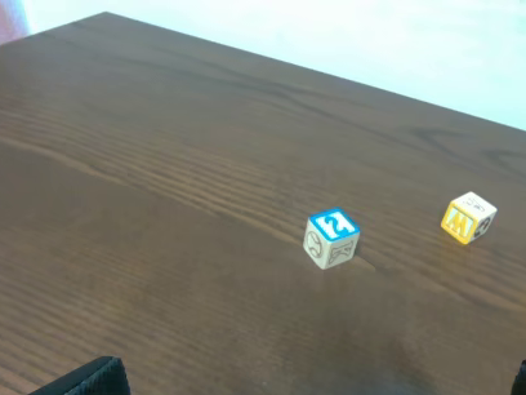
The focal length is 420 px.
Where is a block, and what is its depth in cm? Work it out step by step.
Position in the image: (331, 232)
Endpoints: (305, 246), (359, 228)
Apparent span = √((359 − 305)² + (246 − 228)²) = 57 px
Actual span ≈ 4.3 cm
Depth = focal length × actual span ÷ apparent span = 420 × 4.3 ÷ 57 = 31.7 cm
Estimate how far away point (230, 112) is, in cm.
47.0
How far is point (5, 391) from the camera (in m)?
0.217
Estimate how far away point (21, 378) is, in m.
0.223
